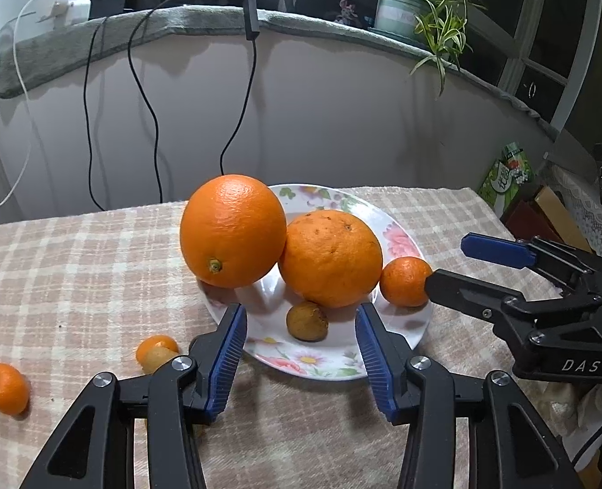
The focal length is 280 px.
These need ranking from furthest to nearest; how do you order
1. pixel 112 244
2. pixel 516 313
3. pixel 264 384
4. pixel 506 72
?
pixel 506 72
pixel 112 244
pixel 264 384
pixel 516 313

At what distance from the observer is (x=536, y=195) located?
1.913 ft

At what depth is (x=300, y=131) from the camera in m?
0.449

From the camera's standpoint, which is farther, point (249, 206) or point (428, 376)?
point (249, 206)

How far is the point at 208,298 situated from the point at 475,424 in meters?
0.149

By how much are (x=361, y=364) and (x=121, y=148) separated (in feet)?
1.445

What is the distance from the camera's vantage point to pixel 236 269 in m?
0.142

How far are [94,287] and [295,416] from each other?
0.179m

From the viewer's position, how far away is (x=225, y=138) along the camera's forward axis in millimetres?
416

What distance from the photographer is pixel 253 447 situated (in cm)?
13.0

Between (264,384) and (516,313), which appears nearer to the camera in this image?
(516,313)

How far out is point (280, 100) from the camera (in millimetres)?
397

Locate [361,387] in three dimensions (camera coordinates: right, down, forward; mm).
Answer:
(41, 97, 169)

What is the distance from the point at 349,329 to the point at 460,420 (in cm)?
11.8

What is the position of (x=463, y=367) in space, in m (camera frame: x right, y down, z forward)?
(0.134, 0.102, 0.185)

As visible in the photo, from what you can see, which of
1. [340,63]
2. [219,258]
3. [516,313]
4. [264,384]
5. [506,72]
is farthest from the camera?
[506,72]

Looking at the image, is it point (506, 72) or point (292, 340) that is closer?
point (292, 340)

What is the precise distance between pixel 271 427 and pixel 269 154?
1.382ft

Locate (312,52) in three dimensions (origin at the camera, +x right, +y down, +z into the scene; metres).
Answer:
(0.017, -0.289, 0.349)

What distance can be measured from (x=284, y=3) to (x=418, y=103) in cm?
80.8

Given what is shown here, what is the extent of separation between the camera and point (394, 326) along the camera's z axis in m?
0.183

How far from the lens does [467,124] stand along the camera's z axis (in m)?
0.542

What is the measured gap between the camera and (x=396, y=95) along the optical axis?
1.455 feet
